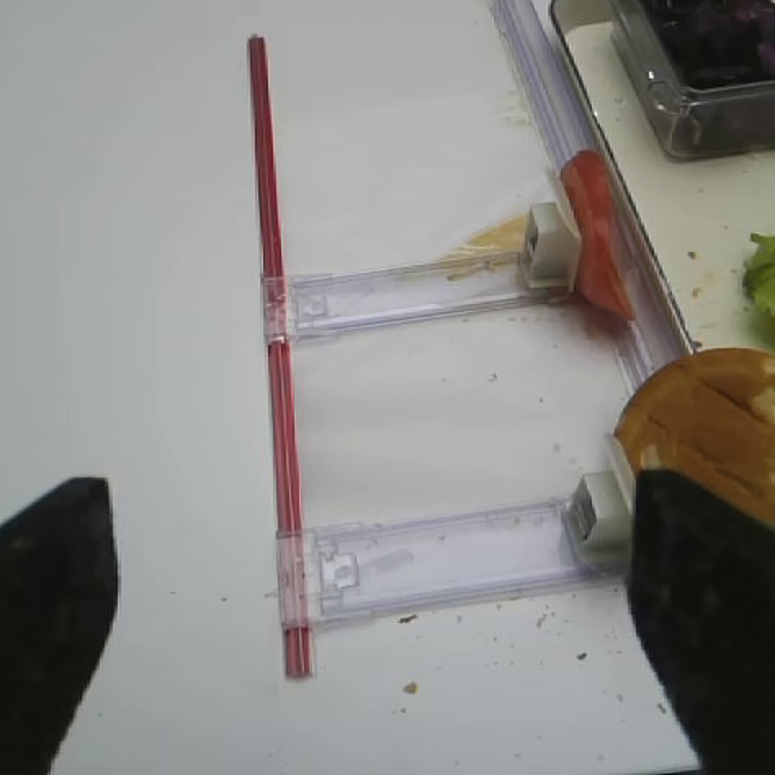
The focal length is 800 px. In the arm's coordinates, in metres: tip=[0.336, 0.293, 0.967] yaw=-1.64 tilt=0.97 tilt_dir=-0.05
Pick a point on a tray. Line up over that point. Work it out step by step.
Tray: at (695, 211)
Spot straight below the gripper: (388, 731)
Offset right in the image ≈ 0.149 m
Offset up in the image ≈ 0.214 m
Image right, in the arm's axes = (cos(yaw), sin(yaw)) = (cos(-1.64), sin(-1.64)) = (-0.069, -0.998)
Image up, in the arm's axes = (-sin(yaw), cos(yaw)) = (0.998, -0.069)
Move = offset right · image right + offset up · image up = 0.149 · (-0.069, -0.998) + 0.214 · (0.998, -0.069) = (0.203, -0.163) m
Goal = tip + move = (0.336, 0.293) + (0.203, -0.163) = (0.539, 0.130) m
Length of the move = √(0.203² + (-0.163)²) = 0.260 m
Lined up before the move (within 0.02 m)? 0.260 ≥ 0.02, so no
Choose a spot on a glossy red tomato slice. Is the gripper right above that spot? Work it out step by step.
Glossy red tomato slice: at (586, 179)
Spot straight below the gripper: (388, 731)
Offset right in the image ≈ 0.089 m
Offset up in the image ≈ 0.201 m
Image right, in the arm's axes = (cos(yaw), sin(yaw)) = (cos(-1.64), sin(-1.64)) = (-0.069, -0.998)
Image up, in the arm's axes = (-sin(yaw), cos(yaw)) = (0.998, -0.069)
Move = offset right · image right + offset up · image up = 0.089 · (-0.069, -0.998) + 0.201 · (0.998, -0.069) = (0.194, -0.103) m
Goal = tip + move = (0.336, 0.293) + (0.194, -0.103) = (0.530, 0.190) m
Length of the move = √(0.194² + (-0.103)²) = 0.220 m
Lined up (within 0.02 m)? 0.220 ≥ 0.02, so no
